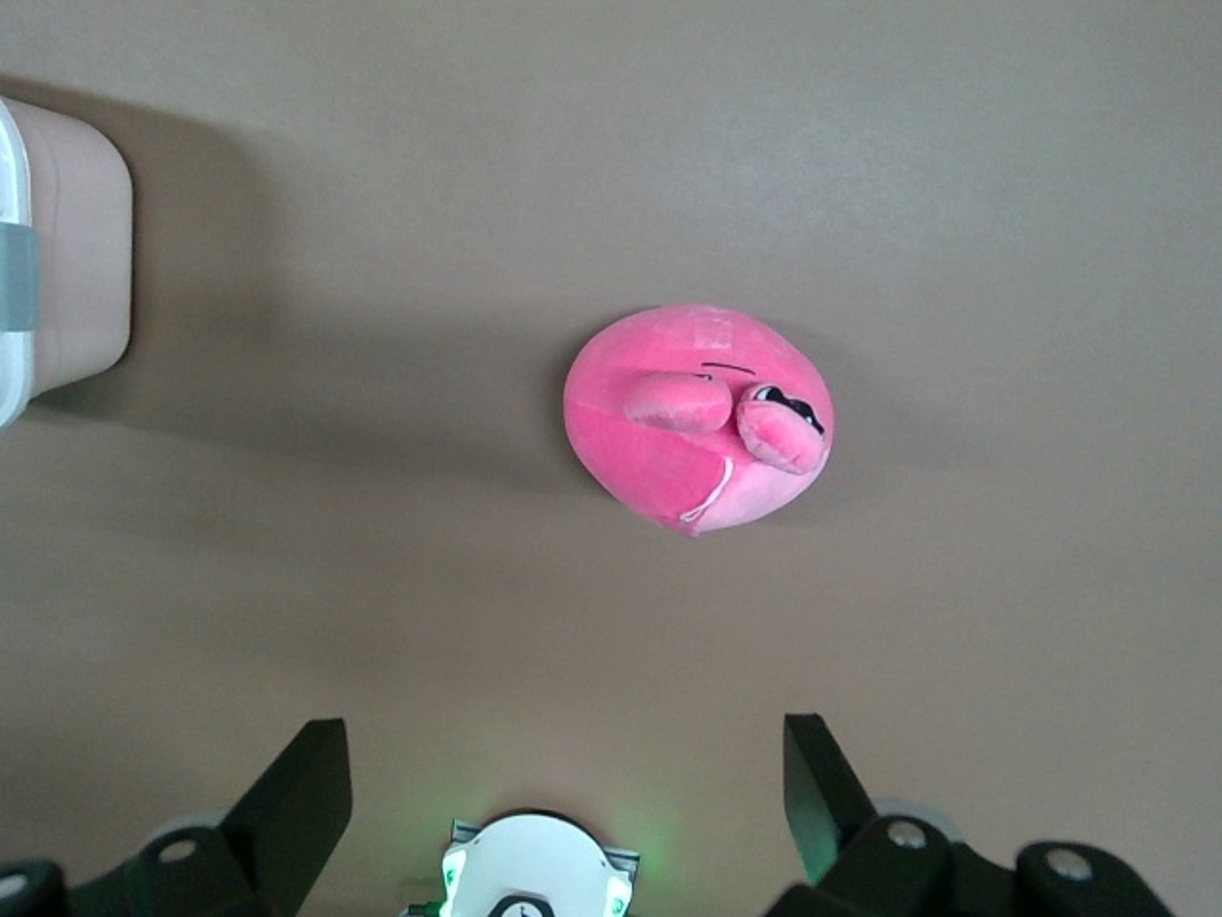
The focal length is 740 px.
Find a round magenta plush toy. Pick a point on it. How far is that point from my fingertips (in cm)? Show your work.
Where the fingertips would meet: pixel (567, 731), depth ≈ 16.4 cm
Round magenta plush toy: pixel (697, 415), depth ≈ 39.8 cm
Ahead = object depth − fingertip depth = 39.8 − 16.4 = 23.4 cm
Right of the fingertips ≈ 5.5 cm
Down from the fingertips ≈ -8.5 cm
Straight-line distance = √(ahead² + right² + down²) = √(23.4² + 5.5² + (-8.5)²) = 25.5 cm
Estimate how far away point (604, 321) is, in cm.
57.1
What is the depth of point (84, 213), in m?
0.50
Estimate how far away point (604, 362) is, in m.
0.49
